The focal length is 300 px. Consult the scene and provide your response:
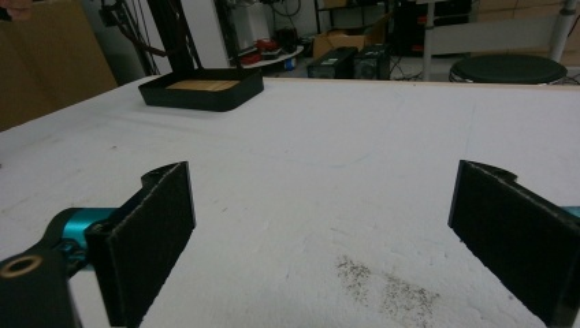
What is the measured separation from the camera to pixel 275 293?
0.523 feet

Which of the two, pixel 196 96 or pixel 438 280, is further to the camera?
pixel 196 96

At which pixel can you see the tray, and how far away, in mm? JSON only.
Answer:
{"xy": [207, 92], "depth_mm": 400}

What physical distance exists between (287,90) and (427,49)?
1488mm

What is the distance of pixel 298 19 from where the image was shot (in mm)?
3074

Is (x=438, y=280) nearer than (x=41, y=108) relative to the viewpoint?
Yes

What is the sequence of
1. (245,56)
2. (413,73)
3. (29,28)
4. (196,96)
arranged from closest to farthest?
(196,96)
(29,28)
(413,73)
(245,56)

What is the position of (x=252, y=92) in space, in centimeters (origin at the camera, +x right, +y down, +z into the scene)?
(-5.4, -10.3, 43.1)

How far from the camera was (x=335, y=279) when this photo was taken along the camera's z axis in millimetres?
160

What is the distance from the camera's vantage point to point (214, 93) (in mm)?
395

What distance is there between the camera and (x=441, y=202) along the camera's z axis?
195 mm

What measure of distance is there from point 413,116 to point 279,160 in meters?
0.146

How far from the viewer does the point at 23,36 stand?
4.575 feet

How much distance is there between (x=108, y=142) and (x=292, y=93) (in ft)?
0.824

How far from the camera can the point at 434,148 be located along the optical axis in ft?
0.817

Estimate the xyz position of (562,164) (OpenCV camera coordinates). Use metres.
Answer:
(0.191, 0.001, 0.206)

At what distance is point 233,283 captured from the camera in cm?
16.9

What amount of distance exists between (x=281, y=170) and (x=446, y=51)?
174.9 cm
